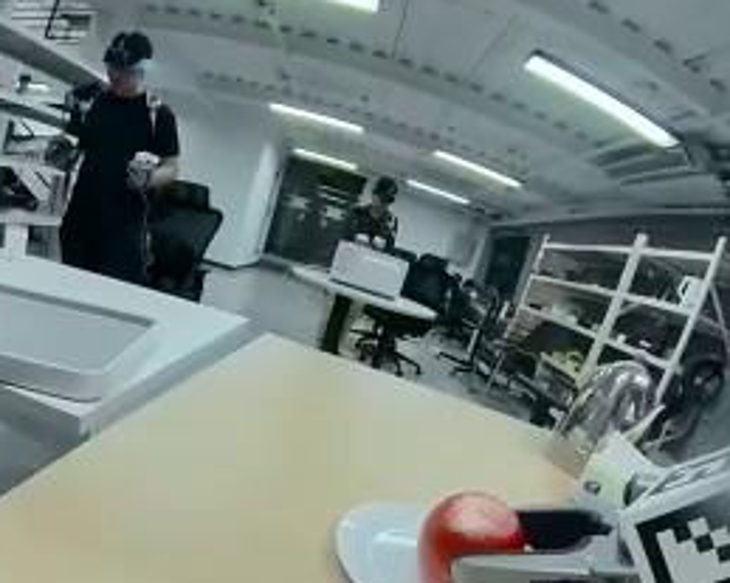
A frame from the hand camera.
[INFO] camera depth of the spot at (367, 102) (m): 5.14
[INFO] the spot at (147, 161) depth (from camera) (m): 1.56
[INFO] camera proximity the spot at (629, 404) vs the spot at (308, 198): spot at (629, 404)
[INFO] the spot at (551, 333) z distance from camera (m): 3.84
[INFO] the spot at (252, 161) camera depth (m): 5.52
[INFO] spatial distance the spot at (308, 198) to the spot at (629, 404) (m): 5.19
